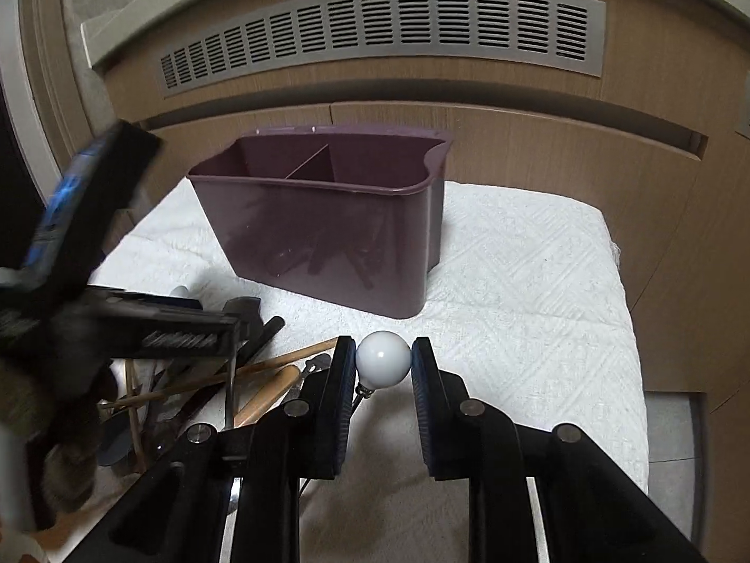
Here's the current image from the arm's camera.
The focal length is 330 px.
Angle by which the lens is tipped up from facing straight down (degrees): 43°
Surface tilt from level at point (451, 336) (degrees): 0°
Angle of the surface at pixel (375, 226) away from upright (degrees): 1°
